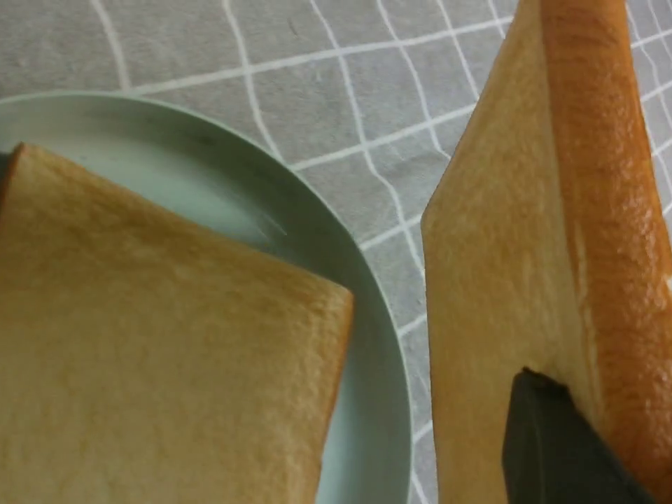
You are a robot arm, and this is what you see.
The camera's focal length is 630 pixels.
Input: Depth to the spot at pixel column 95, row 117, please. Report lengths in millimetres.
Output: 194 millimetres
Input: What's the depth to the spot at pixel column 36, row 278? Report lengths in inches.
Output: 6.3 inches
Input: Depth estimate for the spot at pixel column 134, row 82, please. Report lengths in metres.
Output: 0.218 metres
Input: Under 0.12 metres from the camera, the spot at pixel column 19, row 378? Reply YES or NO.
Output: NO
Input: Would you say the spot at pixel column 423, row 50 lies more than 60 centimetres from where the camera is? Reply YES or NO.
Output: NO
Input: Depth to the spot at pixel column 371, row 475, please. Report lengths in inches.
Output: 9.1 inches
